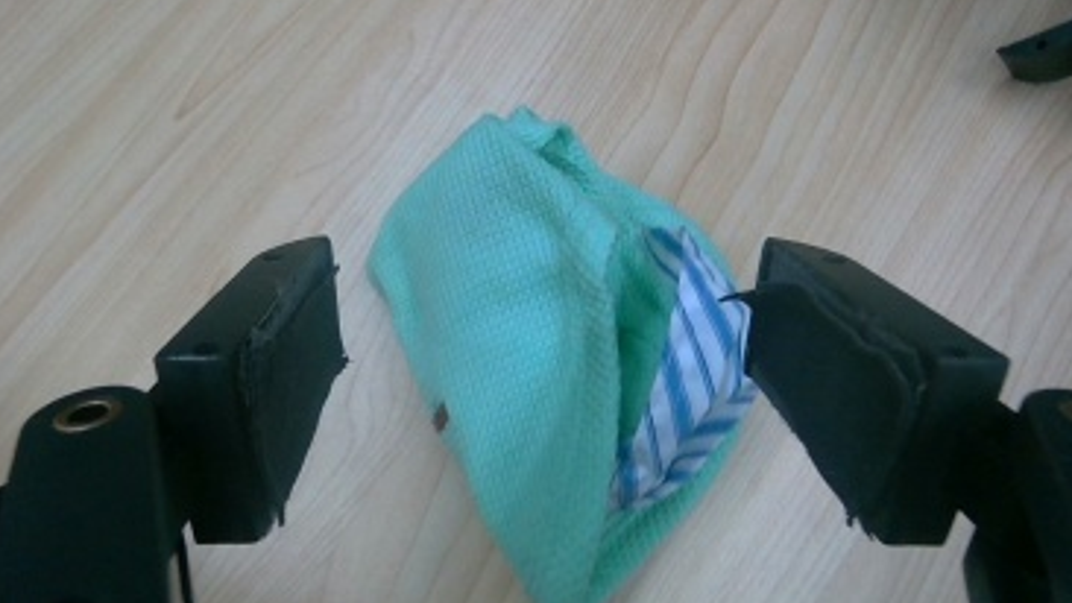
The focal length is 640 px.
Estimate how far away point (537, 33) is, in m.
0.252
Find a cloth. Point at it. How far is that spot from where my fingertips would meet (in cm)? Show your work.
Where the fingertips would meet: at (554, 301), depth ≈ 11.2 cm
Cloth: at (525, 282), depth ≈ 17.2 cm
Ahead = object depth - fingertip depth = 17.2 - 11.2 = 6.0 cm
Right of the fingertips ≈ -0.2 cm
Down from the fingertips ≈ -0.4 cm
Total distance = √(ahead² + right² + down²) = √(6.0² + (-0.2)² + (-0.4)²) = 6.0 cm
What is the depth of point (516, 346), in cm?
16.9
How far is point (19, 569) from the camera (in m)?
0.051
